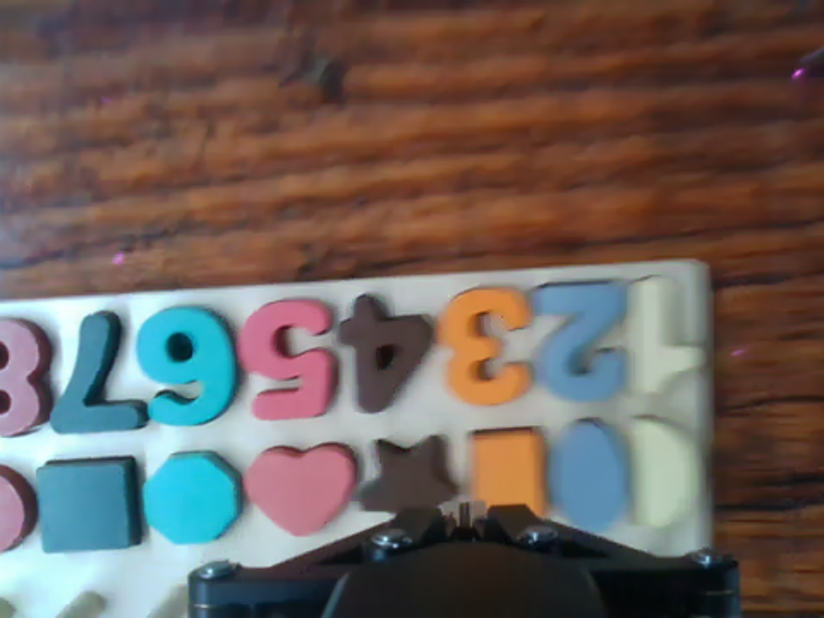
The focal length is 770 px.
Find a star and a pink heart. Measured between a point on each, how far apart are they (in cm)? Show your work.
Star: at (412, 486), depth ≈ 37.5 cm
Pink heart: at (297, 483), depth ≈ 37.4 cm
Offset in the image plane ≈ 5.5 cm
Depth offset = 37.5 - 37.4 = 0.1 cm
Total distance = √(offset in the image plane² + depth offset²) = √(5.5² + 0.1²) = 5.5 cm
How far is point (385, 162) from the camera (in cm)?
38.6
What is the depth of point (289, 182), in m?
0.385
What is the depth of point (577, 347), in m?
0.382
